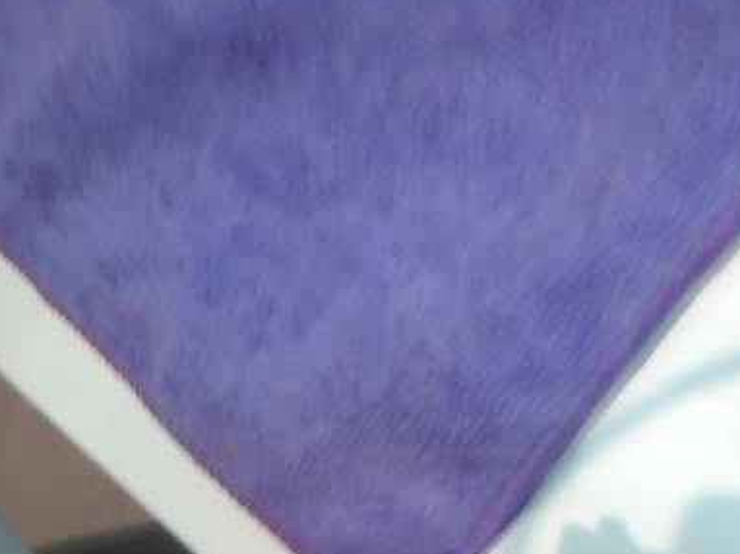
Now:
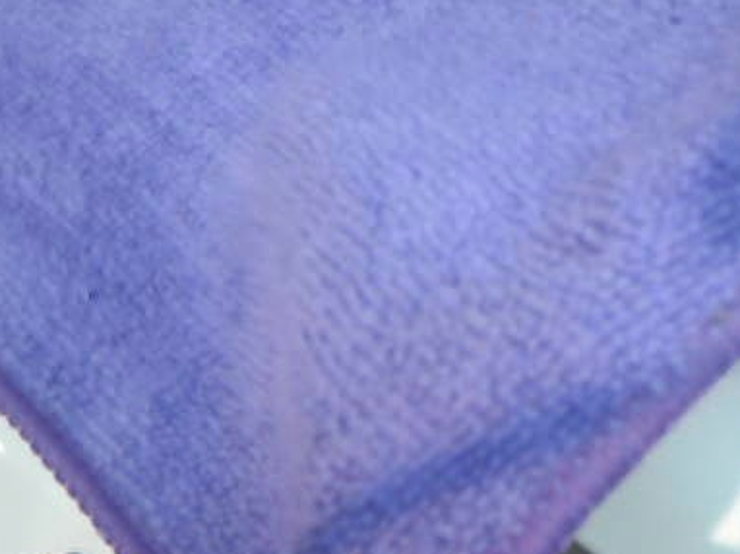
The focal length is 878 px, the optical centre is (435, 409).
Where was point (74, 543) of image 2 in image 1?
out of view
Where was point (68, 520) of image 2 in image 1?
out of view
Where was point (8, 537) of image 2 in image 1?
out of view
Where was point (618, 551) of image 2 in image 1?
out of view
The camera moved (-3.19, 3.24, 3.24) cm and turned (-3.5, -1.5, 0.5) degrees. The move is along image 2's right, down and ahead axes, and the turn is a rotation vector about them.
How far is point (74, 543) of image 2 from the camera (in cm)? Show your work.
In image 1: out of view, so can't triangulate
Depth ~ 25.1 cm
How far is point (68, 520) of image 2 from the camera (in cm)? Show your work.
In image 1: out of view, so can't triangulate
Depth ~ 25.0 cm
